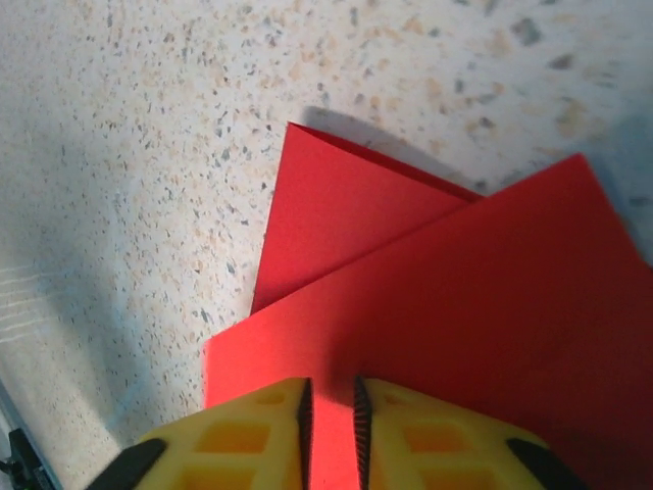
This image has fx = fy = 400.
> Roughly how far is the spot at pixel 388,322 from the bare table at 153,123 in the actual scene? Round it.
5 in.
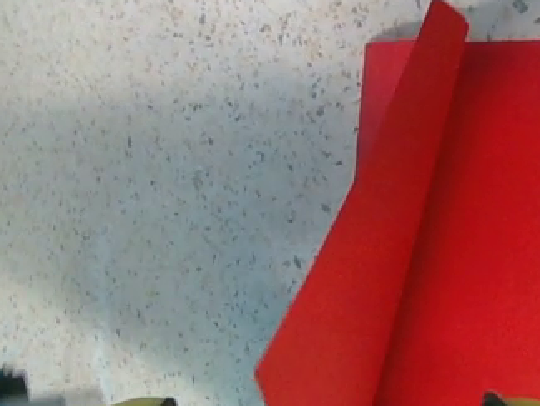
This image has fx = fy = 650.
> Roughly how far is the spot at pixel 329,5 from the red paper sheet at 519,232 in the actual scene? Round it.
4 in.
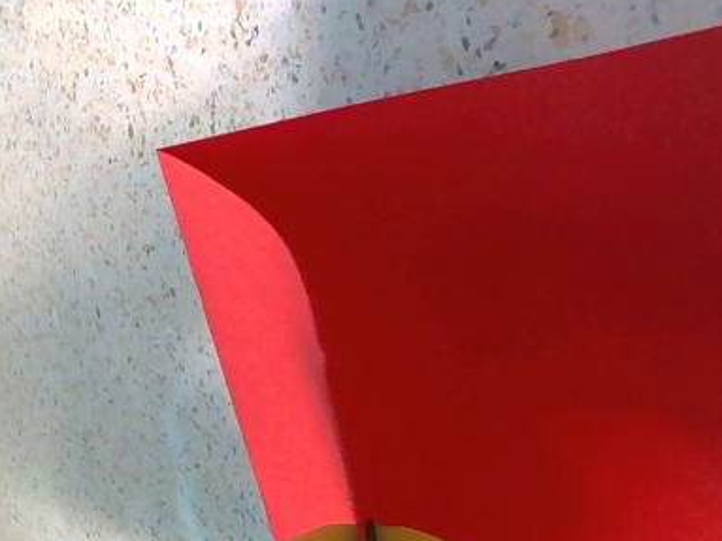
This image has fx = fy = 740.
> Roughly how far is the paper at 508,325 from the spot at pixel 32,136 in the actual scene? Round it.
11 in.
